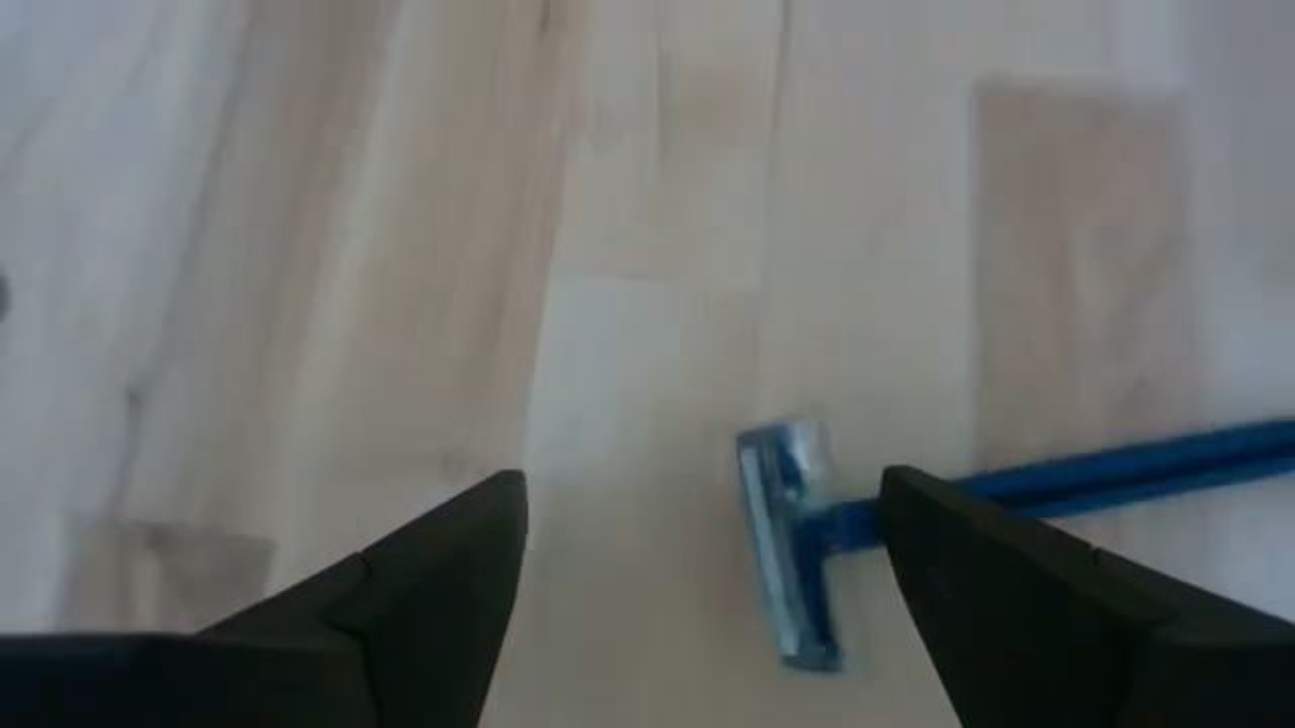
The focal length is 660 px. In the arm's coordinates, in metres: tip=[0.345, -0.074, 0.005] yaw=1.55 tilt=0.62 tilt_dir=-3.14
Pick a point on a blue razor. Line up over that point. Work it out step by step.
Blue razor: pixel (788, 544)
Going straight down, the gripper lands at: (706, 493)
Error right in the picture: about 0.015 m
Error up in the picture: about -0.010 m
Picture right, in the arm's axes = (cos(yaw), sin(yaw)) = (cos(1.55), sin(1.55)) = (0.021, 1.000)
Picture up, in the arm's axes = (-sin(yaw), cos(yaw)) = (-1.000, 0.021)
Move = error right * picture right + error up * picture up = 0.015 * (0.021, 1.000) + (-0.010) * (-1.000, 0.021) = (0.010, 0.015) m
New position = tip + move = (0.345, -0.074) + (0.010, 0.015) = (0.355, -0.059) m
Length of the move = sqrt(0.010^2 + 0.015^2) = 0.018 m
Lined up before the move (within 0.02 m)? 0.018 < 0.02, so yes
